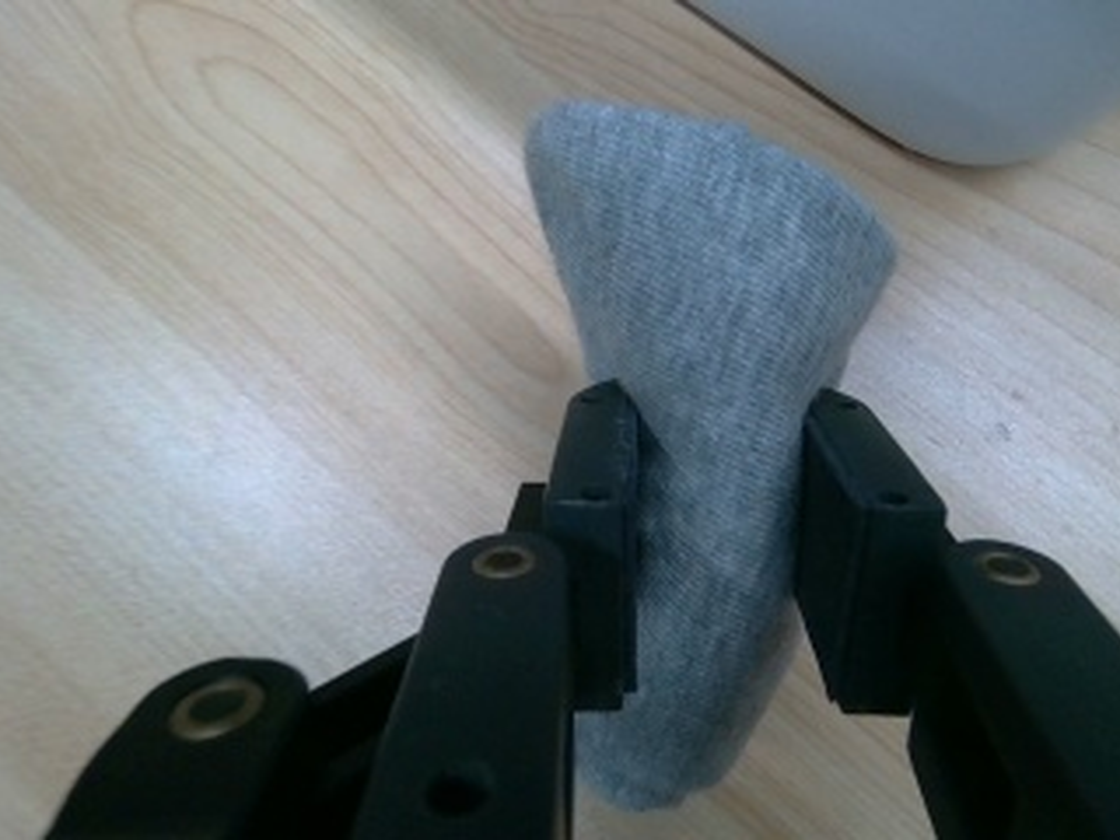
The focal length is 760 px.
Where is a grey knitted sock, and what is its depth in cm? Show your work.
Position in the image: (719, 253)
Opposite edges: (704, 124), (754, 724)
Size in pixels = sqrt((754 - 704)^2 + (724 - 124)^2) = 602 px
True size ≈ 7.4 cm
Distance = focal length * true size / size in pixels = 760 * 7.4 / 602 = 9.3 cm
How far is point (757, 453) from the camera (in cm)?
9.1
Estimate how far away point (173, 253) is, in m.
0.155
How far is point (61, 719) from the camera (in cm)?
14.3
